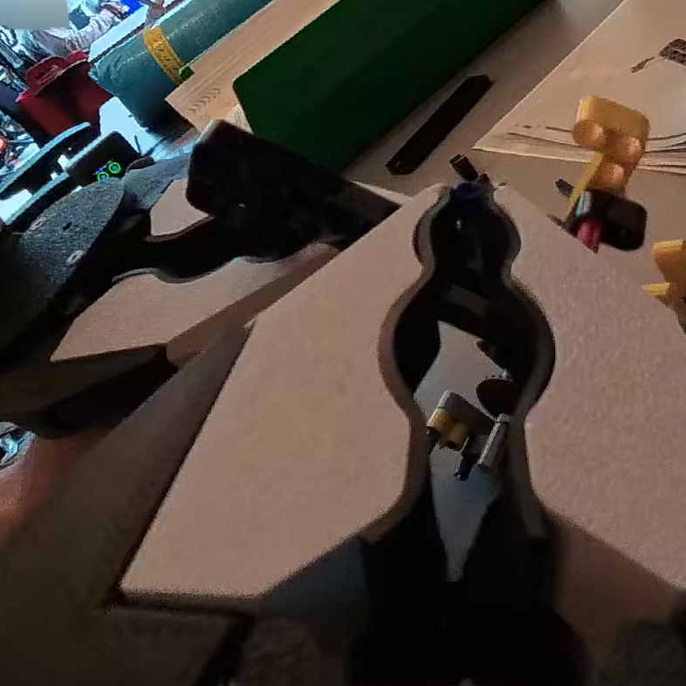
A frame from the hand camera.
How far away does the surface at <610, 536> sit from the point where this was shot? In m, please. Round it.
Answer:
0.07
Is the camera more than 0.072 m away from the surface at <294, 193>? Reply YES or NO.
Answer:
YES
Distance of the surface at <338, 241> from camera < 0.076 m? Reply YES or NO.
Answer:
NO
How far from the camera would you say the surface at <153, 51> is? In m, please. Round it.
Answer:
1.08
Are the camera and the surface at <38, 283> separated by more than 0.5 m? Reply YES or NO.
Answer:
NO
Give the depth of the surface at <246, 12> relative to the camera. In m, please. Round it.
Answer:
1.05
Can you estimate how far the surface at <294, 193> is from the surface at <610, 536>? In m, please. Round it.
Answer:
0.10
